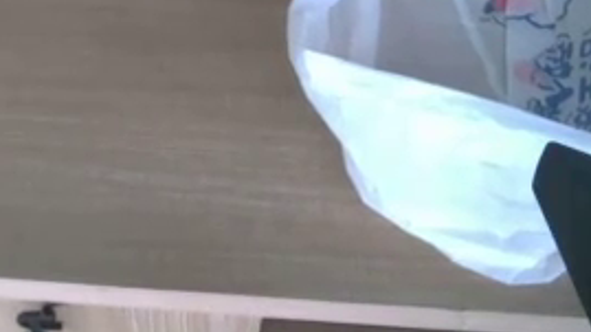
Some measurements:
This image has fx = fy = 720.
- the spot at [409, 192] z-depth (millimeters): 432
- the spot at [277, 295] camera depth (millimeters): 444
- the spot at [416, 223] to the spot at [146, 102] dist (millimeters): 212
- the spot at [146, 102] observed depth (millimeters): 525
- the spot at [510, 240] range from camera (millimeters): 442
- camera-to-spot at [416, 223] distance (millimeters): 443
- the spot at [82, 223] z distance from camera (millimeters): 456
